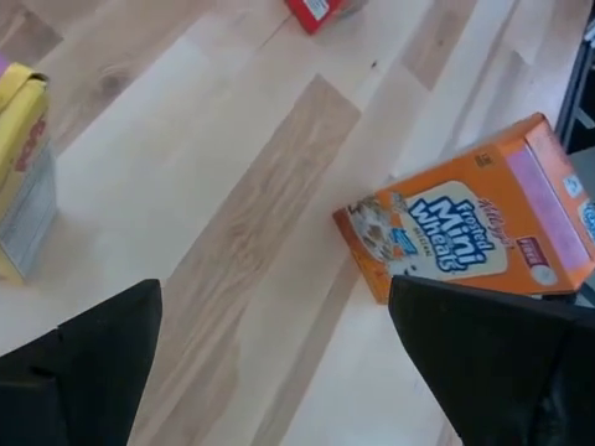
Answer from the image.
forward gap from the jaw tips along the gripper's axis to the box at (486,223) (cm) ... 8.2
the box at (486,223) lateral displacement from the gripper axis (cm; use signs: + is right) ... +10.8
